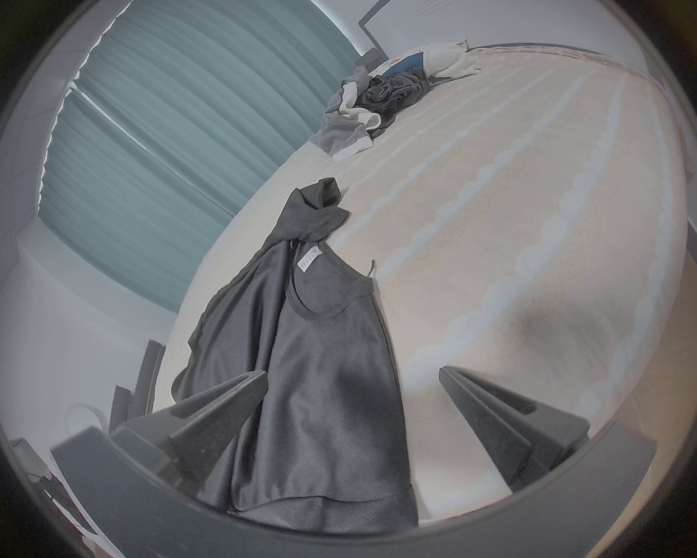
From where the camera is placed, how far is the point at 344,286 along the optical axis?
0.166 metres

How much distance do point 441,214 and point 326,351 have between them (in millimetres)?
144

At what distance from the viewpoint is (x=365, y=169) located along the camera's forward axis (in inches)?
10.53

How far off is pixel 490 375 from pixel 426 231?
112 millimetres

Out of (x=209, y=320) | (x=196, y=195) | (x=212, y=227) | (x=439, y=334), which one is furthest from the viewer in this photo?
(x=212, y=227)

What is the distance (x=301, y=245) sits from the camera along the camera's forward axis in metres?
0.249

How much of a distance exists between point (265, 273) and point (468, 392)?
0.929ft

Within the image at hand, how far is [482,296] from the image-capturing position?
0.095 meters

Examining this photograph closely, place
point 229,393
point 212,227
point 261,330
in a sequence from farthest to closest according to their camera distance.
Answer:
point 212,227 > point 261,330 > point 229,393

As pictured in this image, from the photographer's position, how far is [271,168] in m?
1.354

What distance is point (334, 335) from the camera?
0.462 ft

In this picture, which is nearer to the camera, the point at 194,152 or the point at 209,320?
the point at 209,320

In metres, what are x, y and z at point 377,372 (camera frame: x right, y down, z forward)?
(0.018, 0.056, 0.105)

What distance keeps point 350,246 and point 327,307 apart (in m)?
0.069

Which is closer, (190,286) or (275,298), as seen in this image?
(275,298)

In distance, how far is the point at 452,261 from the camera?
0.386 ft

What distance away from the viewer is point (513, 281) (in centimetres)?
8.6

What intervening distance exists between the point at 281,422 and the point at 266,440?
2.1cm

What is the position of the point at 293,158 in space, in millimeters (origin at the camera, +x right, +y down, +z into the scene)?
(-289, -648, 884)

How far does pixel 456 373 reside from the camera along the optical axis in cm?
8.0

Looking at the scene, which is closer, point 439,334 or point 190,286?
point 439,334

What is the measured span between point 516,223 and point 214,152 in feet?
5.934

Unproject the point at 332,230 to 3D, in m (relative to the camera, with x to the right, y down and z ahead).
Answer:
(-0.018, -0.059, 0.224)
